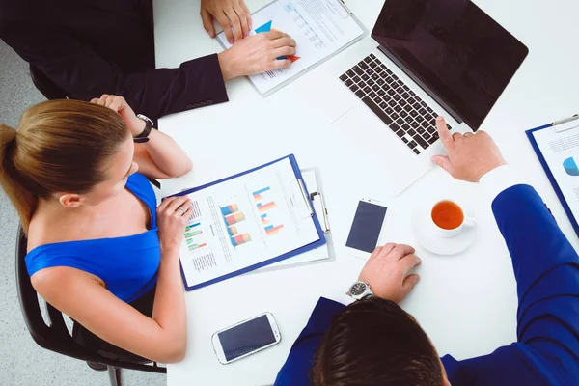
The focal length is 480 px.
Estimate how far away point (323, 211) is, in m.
1.167
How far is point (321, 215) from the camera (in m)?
1.137
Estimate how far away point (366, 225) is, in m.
1.148
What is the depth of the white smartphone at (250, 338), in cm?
105.8
